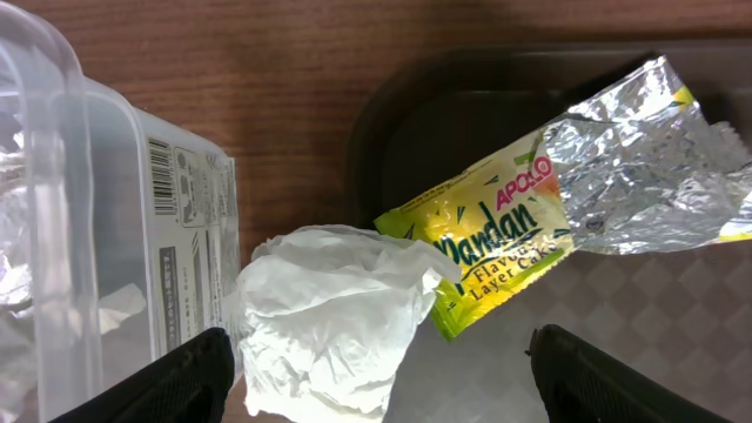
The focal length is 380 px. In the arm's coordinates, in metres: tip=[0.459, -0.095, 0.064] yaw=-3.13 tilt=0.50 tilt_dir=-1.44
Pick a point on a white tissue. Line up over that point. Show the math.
White tissue: pixel (337, 282)
Where the gripper would land: (379, 326)
Gap right in the picture ≈ -0.013 m
Gap up in the picture ≈ 0.013 m
Picture right, in the arm's axes = (cos(yaw), sin(yaw)) = (cos(-3.13), sin(-3.13)) = (-1.000, -0.012)
Picture up, in the arm's axes = (-sin(yaw), cos(yaw)) = (0.012, -1.000)
Move = gap right × picture right + gap up × picture up = -0.013 × (-1.000, -0.012) + 0.013 × (0.012, -1.000) = (0.013, -0.013) m
New position = tip + move = (0.459, -0.095) + (0.013, -0.013) = (0.472, -0.108) m
Distance to move = √(0.013² + (-0.013)²) = 0.018 m
Lined up before moving (within 0.02 m)? 0.018 < 0.02, so yes
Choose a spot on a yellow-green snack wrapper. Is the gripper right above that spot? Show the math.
Yellow-green snack wrapper: pixel (489, 216)
Where the gripper would land: (379, 326)
Gap right in the picture ≈ 0.039 m
Gap up in the picture ≈ 0.035 m
Picture right, in the arm's axes = (cos(yaw), sin(yaw)) = (cos(-3.13), sin(-3.13)) = (-1.000, -0.012)
Picture up, in the arm's axes = (-sin(yaw), cos(yaw)) = (0.012, -1.000)
Move = gap right × picture right + gap up × picture up = 0.039 × (-1.000, -0.012) + 0.035 × (0.012, -1.000) = (-0.039, -0.035) m
New position = tip + move = (0.459, -0.095) + (-0.039, -0.035) = (0.420, -0.130) m
Distance to move = √((-0.039)² + (-0.035)²) = 0.052 m
Lined up (within 0.02 m)? 0.052 ≥ 0.02, so no
